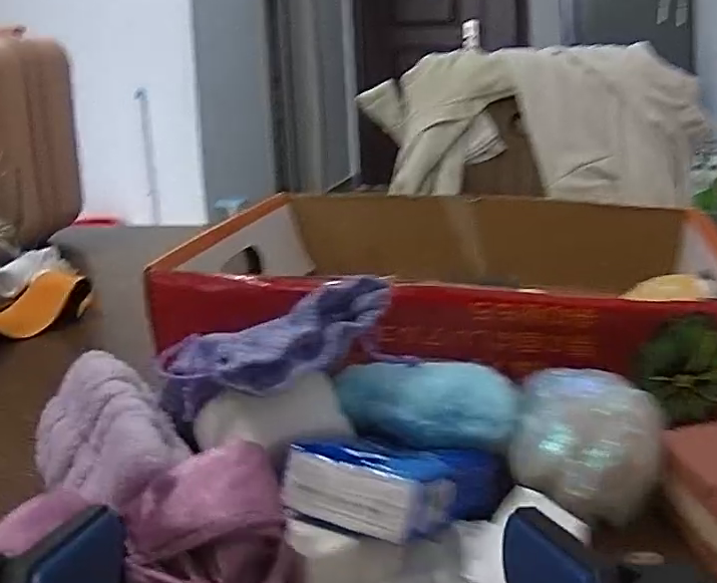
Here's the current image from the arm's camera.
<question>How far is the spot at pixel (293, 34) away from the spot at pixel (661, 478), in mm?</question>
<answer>Somewhere around 4141 mm.</answer>
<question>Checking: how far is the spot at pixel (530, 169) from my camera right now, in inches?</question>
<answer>Approximately 47 in.</answer>
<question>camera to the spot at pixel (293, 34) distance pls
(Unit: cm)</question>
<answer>409 cm from the camera.</answer>
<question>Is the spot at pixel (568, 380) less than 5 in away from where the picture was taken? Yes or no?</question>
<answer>No.</answer>
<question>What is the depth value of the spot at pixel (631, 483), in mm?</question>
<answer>The camera is 253 mm from the spot at pixel (631, 483).</answer>
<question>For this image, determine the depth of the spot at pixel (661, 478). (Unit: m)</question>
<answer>Roughly 0.28 m.</answer>
